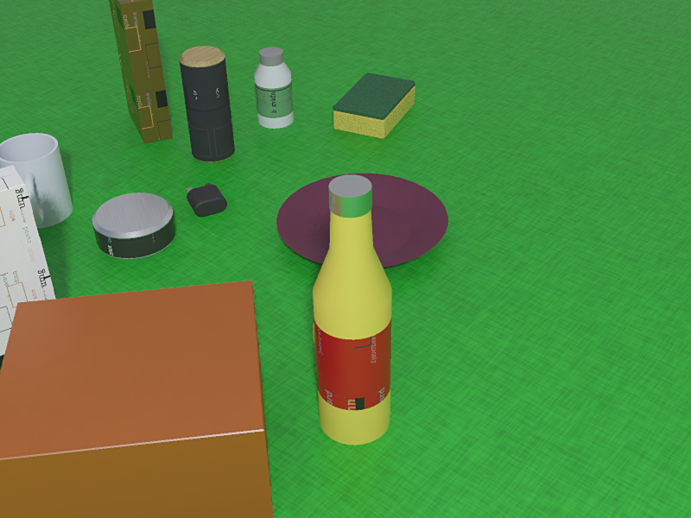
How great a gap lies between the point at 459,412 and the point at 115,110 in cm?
70.3

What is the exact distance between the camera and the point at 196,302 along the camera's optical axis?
74.7cm

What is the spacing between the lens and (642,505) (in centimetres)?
69.5

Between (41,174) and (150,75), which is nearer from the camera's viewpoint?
(41,174)

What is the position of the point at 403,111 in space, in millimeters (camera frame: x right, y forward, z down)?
(77, 1204, -194)

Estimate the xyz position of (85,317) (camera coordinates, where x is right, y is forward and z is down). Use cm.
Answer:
(-21.0, 73.5, 4.7)

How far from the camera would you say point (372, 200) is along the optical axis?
103.5 centimetres

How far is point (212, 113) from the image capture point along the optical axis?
1.076 m

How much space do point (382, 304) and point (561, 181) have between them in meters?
0.473

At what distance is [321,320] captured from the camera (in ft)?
2.246

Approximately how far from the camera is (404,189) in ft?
3.391

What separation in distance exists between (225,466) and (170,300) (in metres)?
0.162

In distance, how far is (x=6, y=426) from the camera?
0.640 m

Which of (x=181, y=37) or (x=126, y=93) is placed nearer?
(x=126, y=93)

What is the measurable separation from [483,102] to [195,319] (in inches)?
25.52

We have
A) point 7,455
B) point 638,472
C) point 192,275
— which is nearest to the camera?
point 7,455

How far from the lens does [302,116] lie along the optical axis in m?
1.216
